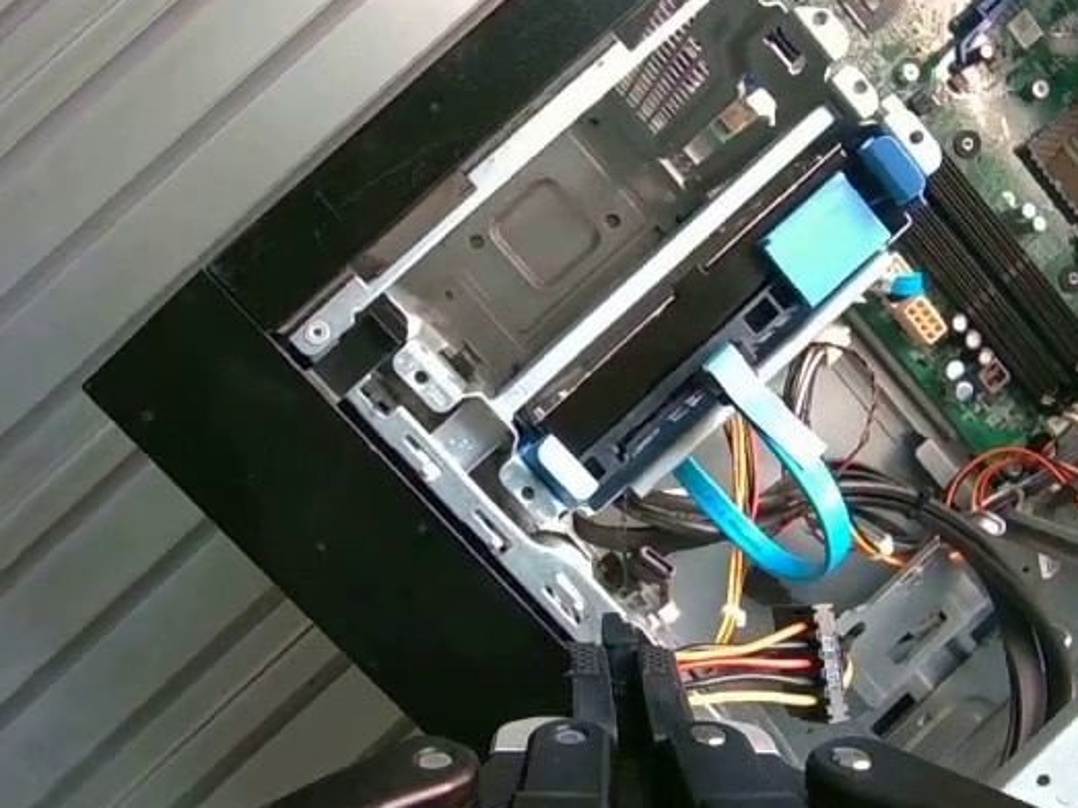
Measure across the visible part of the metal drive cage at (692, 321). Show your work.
True size ≈ 13.9 cm
Edge pixels: (464, 524), (918, 123)
Apparent size = √((918 − 464)² + (524 − 123)²) = 606 px
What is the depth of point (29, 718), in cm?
33.1
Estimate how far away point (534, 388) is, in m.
0.190
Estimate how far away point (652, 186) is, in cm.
33.9
